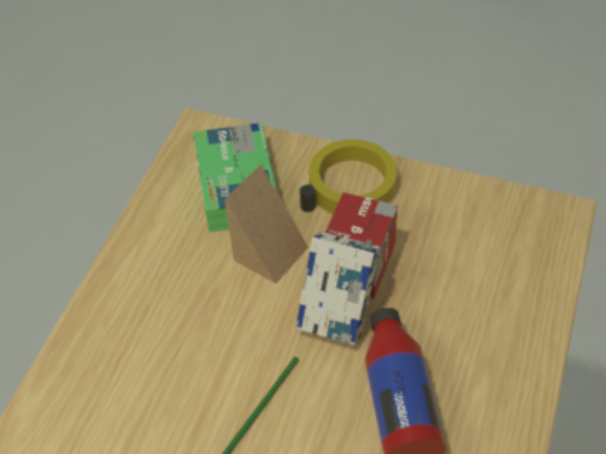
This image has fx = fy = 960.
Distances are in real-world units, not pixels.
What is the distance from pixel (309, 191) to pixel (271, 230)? 8.0 centimetres
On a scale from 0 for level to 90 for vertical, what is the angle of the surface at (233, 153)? 0 deg
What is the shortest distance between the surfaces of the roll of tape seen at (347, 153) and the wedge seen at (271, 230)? 5.3 centimetres
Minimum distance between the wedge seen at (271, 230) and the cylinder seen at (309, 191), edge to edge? 3.9 centimetres
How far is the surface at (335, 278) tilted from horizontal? 53 deg
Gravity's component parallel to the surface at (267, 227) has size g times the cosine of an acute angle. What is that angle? 30 deg
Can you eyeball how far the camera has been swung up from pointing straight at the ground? 40 deg
